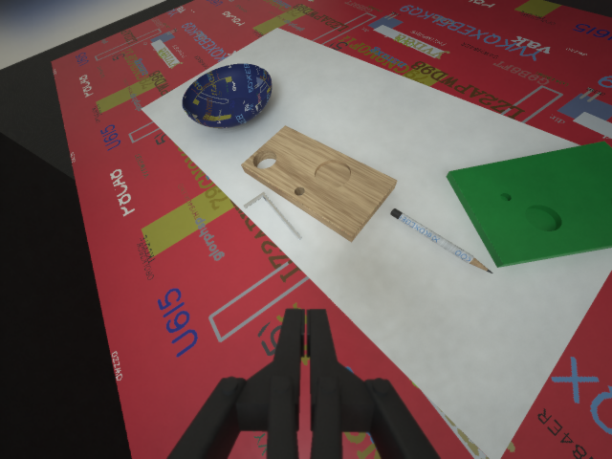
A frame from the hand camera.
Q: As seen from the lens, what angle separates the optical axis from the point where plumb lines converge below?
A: 28°
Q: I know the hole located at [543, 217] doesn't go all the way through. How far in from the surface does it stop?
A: 0.007 metres
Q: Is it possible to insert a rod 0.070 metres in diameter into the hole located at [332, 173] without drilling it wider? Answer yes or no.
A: No
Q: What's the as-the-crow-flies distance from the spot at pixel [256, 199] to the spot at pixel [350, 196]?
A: 0.116 metres
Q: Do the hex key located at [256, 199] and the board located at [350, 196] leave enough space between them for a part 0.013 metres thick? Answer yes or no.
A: No
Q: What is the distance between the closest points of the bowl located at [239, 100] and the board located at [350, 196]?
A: 0.044 metres
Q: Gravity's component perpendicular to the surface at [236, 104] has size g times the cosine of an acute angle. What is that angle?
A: 0°
